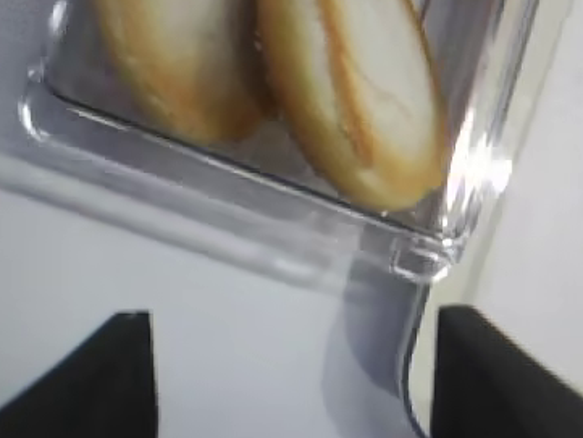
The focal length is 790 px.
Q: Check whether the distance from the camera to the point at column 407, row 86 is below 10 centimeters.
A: No
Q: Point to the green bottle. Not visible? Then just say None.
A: None
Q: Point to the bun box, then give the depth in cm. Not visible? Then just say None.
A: column 448, row 243, 24.1 centimeters
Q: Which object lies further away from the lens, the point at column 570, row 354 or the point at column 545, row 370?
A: point at column 570, row 354
